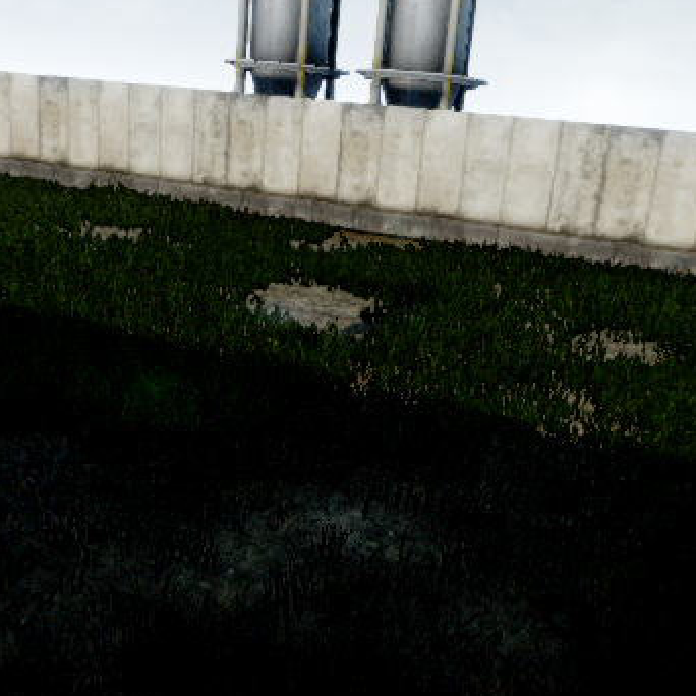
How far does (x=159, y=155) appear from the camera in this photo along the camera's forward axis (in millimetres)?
20514

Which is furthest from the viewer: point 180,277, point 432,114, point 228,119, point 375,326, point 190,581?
point 228,119

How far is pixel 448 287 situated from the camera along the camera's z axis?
1320cm

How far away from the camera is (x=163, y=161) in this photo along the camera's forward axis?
2054cm

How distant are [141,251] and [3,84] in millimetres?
13165

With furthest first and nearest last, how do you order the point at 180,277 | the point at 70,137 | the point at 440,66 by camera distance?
the point at 440,66 → the point at 70,137 → the point at 180,277

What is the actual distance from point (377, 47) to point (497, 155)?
877cm

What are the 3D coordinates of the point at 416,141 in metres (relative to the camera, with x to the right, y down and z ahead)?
(1.91, -5.86, 17.78)

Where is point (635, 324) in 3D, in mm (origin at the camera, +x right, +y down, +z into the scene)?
(5209, -470, 11828)

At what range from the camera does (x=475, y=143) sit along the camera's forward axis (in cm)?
1728

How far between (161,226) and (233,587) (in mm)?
13085

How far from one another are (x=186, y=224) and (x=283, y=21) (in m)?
12.1

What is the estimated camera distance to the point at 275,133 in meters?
19.0

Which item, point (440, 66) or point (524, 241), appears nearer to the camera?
point (524, 241)

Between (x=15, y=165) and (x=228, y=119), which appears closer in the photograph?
(x=228, y=119)

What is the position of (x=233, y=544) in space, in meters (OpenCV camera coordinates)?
(-0.94, 1.56, 5.54)

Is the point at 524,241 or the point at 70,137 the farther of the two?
the point at 70,137

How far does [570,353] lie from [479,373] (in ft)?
6.98

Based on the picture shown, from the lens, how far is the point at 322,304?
477 inches

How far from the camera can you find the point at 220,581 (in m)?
5.14

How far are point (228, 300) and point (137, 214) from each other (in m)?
7.57

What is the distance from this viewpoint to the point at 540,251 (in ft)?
56.8

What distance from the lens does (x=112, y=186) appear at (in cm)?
2118
